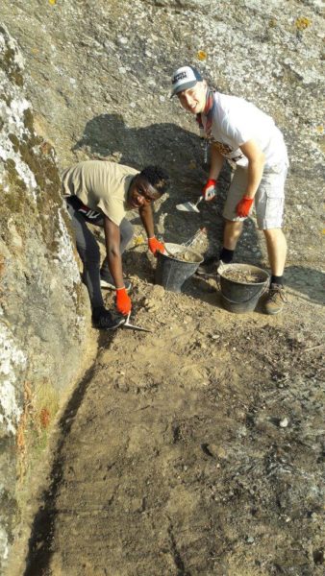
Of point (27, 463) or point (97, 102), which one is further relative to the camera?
point (97, 102)

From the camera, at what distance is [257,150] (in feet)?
12.3

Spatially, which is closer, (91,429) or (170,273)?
(91,429)

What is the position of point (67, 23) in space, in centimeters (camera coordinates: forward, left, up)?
(410, 78, 219)

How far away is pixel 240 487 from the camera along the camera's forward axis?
265 centimetres

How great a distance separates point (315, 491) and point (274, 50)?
3.43 m

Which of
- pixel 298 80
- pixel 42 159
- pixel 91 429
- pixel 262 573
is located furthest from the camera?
pixel 298 80

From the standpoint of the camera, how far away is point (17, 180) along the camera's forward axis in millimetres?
3131

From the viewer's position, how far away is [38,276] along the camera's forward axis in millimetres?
3117

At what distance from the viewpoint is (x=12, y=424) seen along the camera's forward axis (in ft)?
8.09

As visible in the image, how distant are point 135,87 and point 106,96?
0.26 m

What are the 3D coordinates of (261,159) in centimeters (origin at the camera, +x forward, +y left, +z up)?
(378, -75, 98)

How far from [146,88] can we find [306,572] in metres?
3.72

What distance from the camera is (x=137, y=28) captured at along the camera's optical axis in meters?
4.11

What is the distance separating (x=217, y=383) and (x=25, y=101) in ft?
7.77

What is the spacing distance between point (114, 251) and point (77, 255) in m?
0.32

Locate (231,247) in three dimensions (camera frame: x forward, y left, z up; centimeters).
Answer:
(465, -64, 38)

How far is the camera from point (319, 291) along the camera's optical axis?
15.9ft

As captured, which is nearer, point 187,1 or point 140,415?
point 140,415

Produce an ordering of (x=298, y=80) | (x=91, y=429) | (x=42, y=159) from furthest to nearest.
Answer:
(x=298, y=80) > (x=42, y=159) > (x=91, y=429)

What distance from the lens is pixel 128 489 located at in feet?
8.56

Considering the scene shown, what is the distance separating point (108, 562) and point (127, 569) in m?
0.10

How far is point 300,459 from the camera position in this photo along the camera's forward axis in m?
2.82
